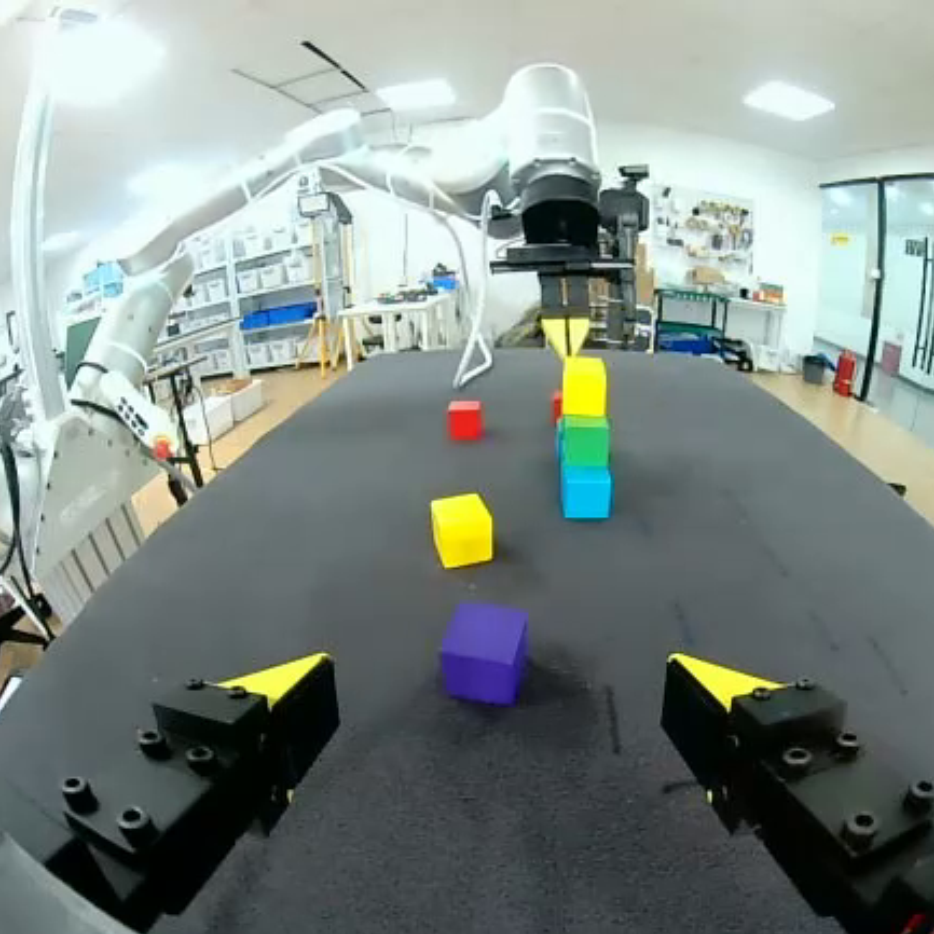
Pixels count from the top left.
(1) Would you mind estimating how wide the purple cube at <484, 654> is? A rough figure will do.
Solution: 3 centimeters.
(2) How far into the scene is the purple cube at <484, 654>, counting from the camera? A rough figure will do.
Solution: 17 centimeters.
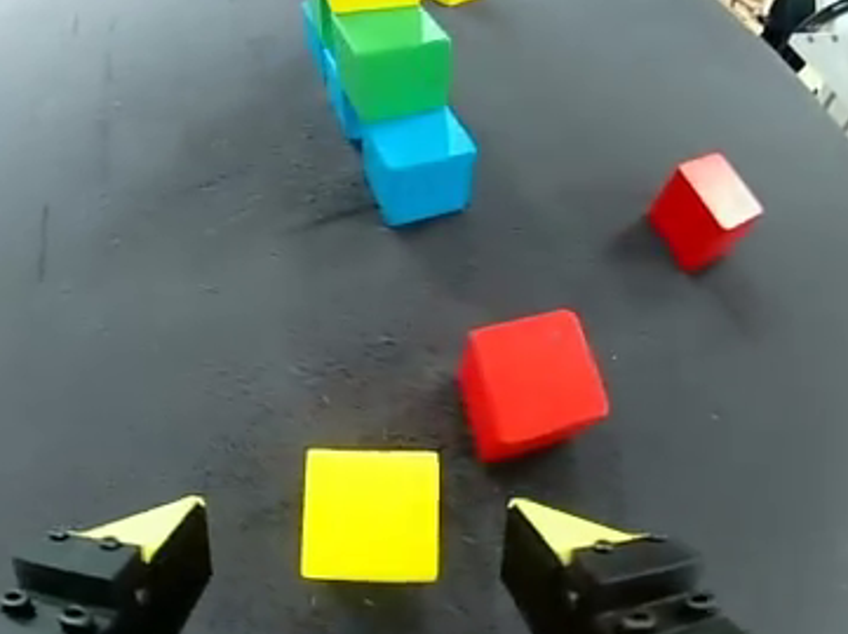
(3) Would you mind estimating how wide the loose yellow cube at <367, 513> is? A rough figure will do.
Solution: 3 centimeters.
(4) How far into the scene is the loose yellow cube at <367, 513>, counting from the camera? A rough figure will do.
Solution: 11 centimeters.
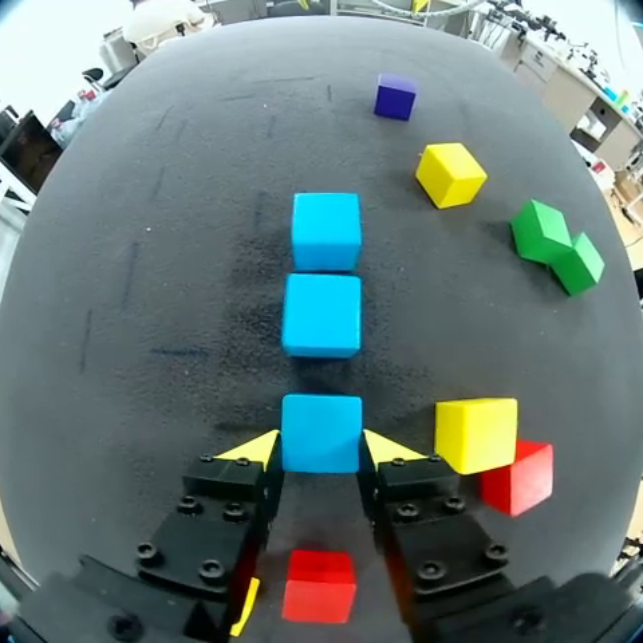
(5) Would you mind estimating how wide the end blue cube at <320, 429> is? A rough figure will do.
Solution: 3 centimeters.
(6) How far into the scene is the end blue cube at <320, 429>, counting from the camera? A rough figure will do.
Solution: 10 centimeters.
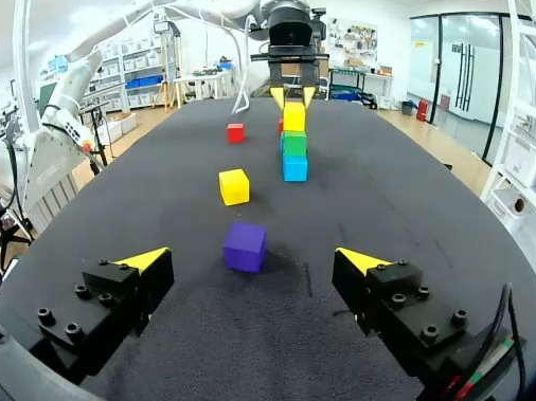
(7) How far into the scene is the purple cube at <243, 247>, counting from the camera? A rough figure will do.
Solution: 17 centimeters.
